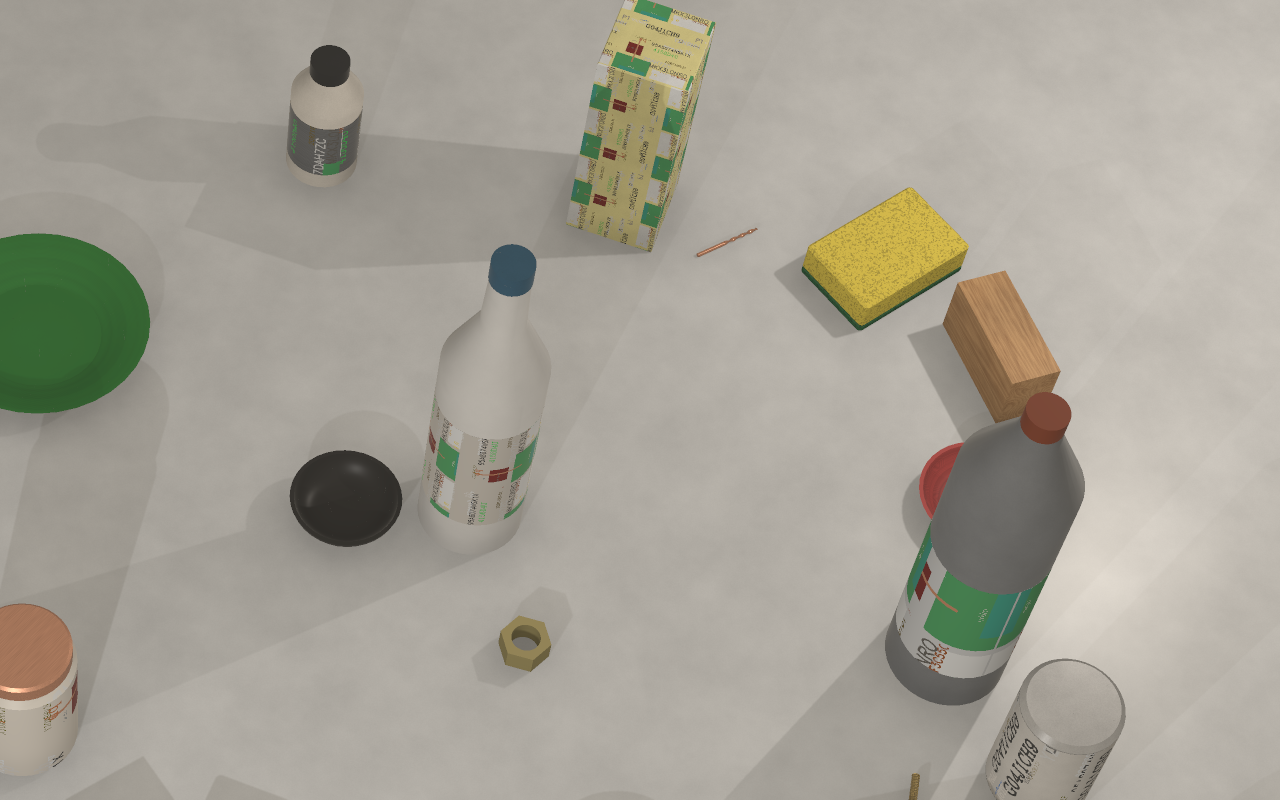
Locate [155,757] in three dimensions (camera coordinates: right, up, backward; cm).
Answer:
(-32.9, -24.3, -219.5)

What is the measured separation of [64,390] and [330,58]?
12.49 inches

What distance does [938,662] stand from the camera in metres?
2.262

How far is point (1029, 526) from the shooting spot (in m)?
2.113

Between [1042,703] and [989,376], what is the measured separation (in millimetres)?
338

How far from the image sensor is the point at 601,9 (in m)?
2.631

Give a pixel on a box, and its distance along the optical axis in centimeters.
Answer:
[639, 122], 238.1 centimeters

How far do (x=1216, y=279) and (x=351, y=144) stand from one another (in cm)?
69.1

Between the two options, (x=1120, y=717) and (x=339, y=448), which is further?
(x=339, y=448)

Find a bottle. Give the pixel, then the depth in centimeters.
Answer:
(486,415), 217.5 centimeters

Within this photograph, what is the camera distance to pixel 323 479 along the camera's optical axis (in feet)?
7.648

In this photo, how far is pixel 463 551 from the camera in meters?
2.318

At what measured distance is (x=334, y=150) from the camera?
2454mm

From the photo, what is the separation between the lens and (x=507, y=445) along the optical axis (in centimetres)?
220.9

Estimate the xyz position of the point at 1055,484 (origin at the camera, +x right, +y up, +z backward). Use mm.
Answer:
(270, -55, -2104)

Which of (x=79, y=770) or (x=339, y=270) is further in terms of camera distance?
(x=339, y=270)

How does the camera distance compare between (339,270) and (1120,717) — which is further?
(339,270)

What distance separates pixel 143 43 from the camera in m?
2.545

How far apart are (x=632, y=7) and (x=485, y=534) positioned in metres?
0.406
